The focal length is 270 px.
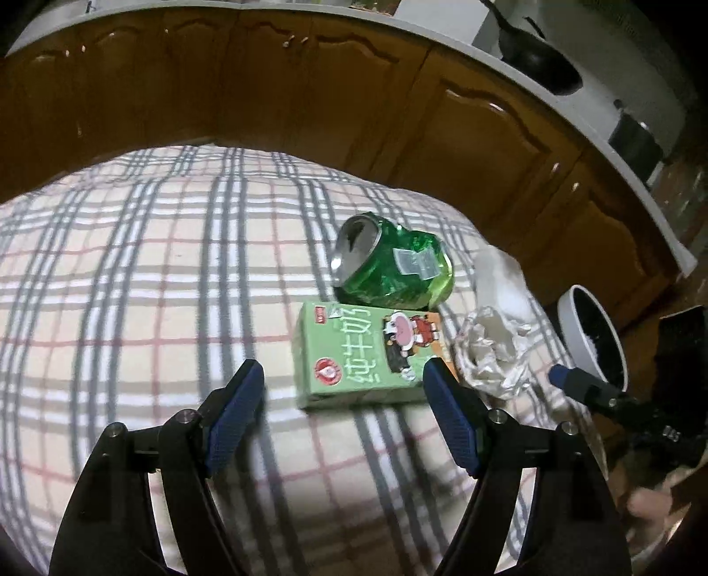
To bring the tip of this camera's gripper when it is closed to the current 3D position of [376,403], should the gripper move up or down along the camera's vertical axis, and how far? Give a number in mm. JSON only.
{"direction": "down", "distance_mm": 28}

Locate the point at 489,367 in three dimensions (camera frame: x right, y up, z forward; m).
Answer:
(0.096, -0.049, 0.155)

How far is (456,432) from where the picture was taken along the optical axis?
0.078 meters

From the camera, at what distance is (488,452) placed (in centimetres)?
6.2

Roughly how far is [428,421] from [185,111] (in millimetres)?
1395

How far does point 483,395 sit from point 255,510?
0.165 meters

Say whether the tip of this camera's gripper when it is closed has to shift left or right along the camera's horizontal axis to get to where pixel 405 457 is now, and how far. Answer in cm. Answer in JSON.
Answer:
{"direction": "right", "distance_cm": 3.7}

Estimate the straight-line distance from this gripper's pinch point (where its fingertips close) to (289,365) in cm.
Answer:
3.2

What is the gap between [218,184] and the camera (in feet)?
0.686

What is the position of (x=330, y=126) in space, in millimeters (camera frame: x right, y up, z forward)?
(-33, 533, 771)

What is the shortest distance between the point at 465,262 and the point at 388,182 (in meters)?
0.585

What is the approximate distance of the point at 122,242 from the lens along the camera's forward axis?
14.8cm

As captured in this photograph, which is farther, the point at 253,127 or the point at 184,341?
the point at 253,127

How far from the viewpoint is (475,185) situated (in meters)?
0.614

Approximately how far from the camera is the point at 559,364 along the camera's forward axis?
16.8 cm

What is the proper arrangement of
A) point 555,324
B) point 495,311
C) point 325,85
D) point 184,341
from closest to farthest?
point 184,341 → point 495,311 → point 555,324 → point 325,85

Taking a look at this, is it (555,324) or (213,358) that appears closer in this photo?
(213,358)

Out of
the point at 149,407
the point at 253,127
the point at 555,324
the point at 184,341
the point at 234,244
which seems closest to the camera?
the point at 149,407

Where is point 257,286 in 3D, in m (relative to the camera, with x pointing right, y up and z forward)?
(-0.053, 0.004, 0.169)

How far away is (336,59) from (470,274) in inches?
31.37

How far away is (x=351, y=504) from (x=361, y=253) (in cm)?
14.6

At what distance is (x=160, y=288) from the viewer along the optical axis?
14.1 cm

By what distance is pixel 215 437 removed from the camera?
69mm

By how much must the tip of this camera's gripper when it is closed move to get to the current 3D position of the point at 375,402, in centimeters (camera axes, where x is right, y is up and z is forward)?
(2.0, -2.6, 1.2)

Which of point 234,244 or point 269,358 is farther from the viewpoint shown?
point 234,244

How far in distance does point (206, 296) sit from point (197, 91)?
1.278m

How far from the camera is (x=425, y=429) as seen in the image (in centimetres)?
14.6
